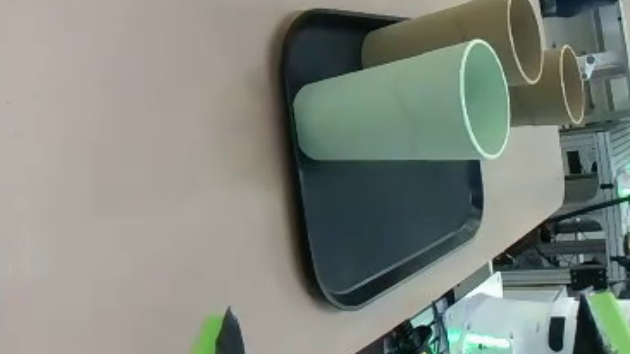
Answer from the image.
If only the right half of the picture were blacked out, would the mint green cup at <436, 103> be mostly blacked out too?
yes
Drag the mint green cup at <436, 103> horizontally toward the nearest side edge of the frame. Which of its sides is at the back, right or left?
left
